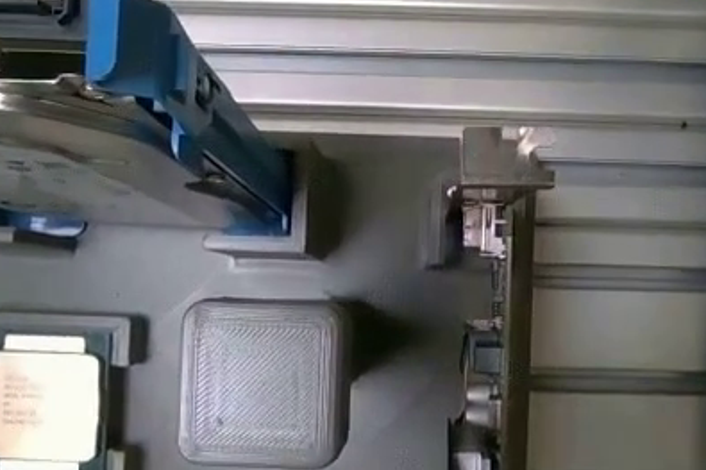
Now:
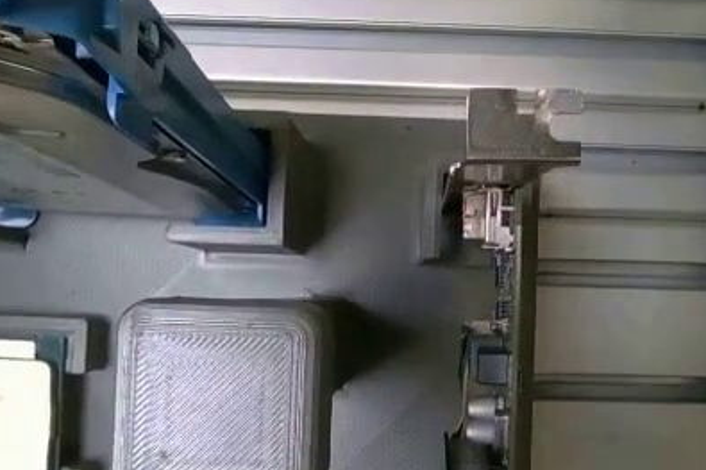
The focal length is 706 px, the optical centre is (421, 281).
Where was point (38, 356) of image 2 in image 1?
[87, 350]
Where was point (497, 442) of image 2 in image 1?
[491, 423]
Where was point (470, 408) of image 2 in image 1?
[469, 394]
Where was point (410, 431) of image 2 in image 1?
[418, 419]
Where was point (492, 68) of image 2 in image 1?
[493, 91]
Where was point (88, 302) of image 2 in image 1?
[130, 303]
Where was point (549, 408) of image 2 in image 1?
[545, 399]
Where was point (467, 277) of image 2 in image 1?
[469, 280]
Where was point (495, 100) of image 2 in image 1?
[485, 136]
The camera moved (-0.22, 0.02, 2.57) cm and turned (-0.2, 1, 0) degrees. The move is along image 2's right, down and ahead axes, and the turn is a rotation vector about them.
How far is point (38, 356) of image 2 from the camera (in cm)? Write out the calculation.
In image 1: (87, 350)
Lens distortion: small
Corrected for the turn = (87, 350) rotated by (0.2, -1, 0) degrees = (72, 348)
Parallax in x = 72 - 38 = 34 px
Pixels from centre = 72 - 421 = -349 px
Depth = (focal length · move right - pixels from centre · move ahead) / parallax = (706 · (-0.22) - (-349) · 2.57) / 34 = (-155.32 - (-896.93)) / 34 = 741.61 / 34 = 21.8 cm
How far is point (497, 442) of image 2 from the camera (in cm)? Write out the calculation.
In image 1: (491, 423)
Lens distortion: small
Corrected for the turn = (491, 423) rotated by (0.2, -1, 0) degrees = (479, 420)
Parallax in y = 420 - 442 = -22 px
Pixels from centre = 420 - 281 = 139 px
Depth = (focal length · move down - pixels from centre · move ahead) / parallax = (706 · 0.02 - 139 · 2.57) / (-22) = (14.12 - 357.23) / (-22) = -343.11 / (-22) = 15.6 cm
